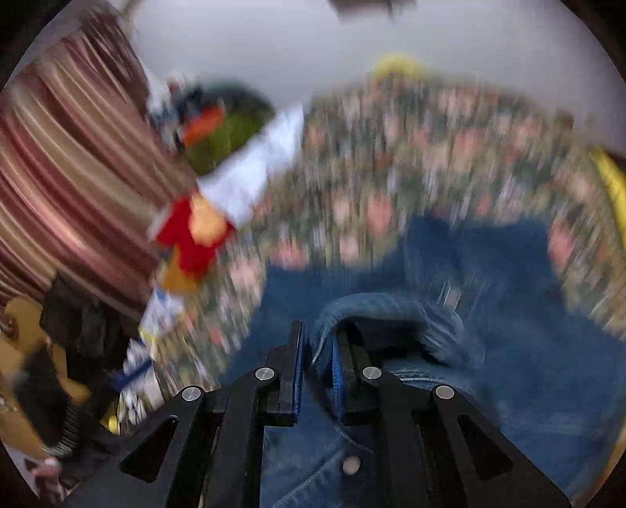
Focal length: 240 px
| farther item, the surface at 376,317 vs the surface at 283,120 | surface at 283,120 |
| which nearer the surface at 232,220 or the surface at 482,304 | surface at 482,304 |
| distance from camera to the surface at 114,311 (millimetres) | 1219 |
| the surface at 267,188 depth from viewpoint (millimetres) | 547 |
